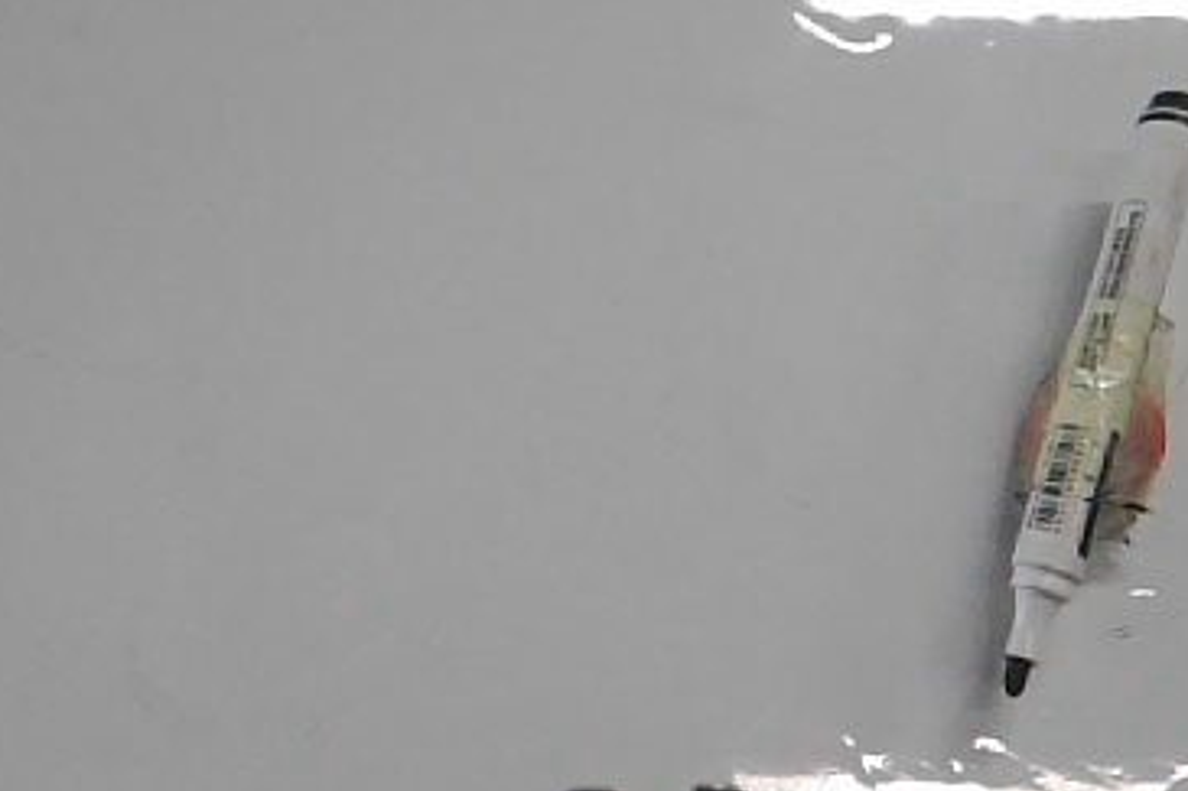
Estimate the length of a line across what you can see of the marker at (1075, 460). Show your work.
Actual span ≈ 13.4 cm
Endpoints: (1009, 691), (1180, 93)
Apparent span = √((1180 - 1009)² + (691 - 93)²) = 622 px
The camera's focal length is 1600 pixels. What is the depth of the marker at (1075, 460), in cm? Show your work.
Depth = focal length · actual span / apparent span = 1600 · 13.4 / 622 = 34.5 cm
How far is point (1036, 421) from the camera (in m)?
0.341
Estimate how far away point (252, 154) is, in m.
0.373
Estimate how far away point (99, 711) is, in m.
0.334
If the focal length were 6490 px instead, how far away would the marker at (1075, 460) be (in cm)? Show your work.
Depth = focal length · actual span / apparent span = 6490 · 13.4 / 622 = 139.8 cm
